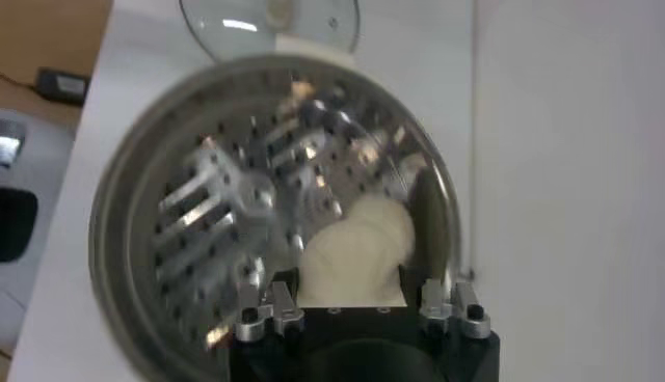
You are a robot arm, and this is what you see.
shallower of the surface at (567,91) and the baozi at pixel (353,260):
the baozi at pixel (353,260)
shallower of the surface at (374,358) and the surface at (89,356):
the surface at (374,358)
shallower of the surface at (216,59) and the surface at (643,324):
the surface at (643,324)
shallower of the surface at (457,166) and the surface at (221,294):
the surface at (221,294)
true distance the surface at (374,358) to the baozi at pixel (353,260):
10.6 centimeters
